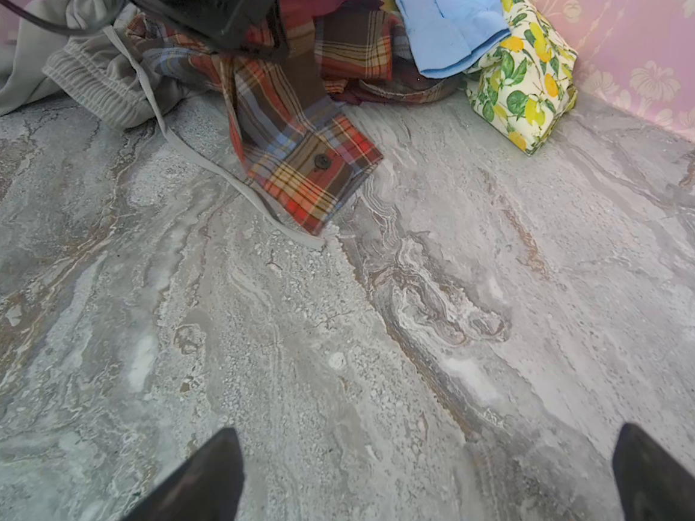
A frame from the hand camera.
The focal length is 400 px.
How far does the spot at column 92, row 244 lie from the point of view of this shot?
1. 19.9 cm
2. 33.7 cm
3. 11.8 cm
2.
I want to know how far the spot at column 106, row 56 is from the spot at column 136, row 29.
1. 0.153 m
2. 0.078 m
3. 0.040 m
3.
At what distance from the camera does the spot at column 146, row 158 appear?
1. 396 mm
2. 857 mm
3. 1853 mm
1.
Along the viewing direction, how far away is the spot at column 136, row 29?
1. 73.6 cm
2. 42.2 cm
2.
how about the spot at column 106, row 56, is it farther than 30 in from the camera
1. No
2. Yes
1.
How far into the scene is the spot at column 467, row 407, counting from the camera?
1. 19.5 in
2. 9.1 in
2.
